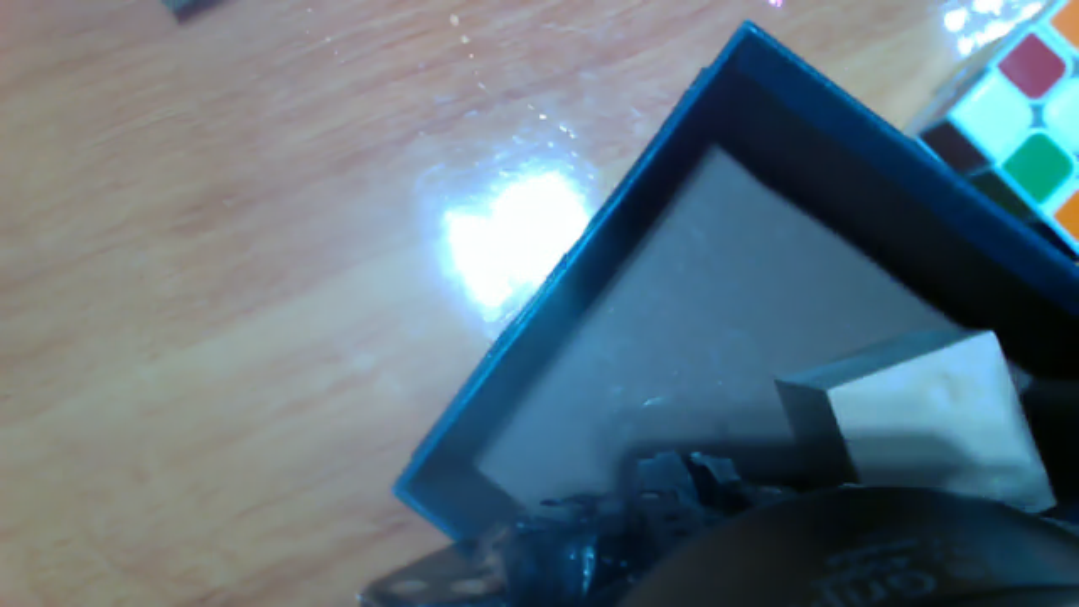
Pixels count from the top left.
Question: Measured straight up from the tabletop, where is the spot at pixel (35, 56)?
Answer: 0.0 in

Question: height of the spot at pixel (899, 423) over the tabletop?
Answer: 2.3 in

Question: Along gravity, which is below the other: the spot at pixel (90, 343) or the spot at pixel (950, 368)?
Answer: The spot at pixel (90, 343)

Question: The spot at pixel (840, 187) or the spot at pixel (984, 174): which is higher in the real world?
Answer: The spot at pixel (984, 174)

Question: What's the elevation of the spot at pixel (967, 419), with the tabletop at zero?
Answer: 2.2 in

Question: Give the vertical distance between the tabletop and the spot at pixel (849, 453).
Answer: 2.2 in

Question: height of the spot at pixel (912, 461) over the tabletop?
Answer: 2.2 in

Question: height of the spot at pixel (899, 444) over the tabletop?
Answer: 2.3 in

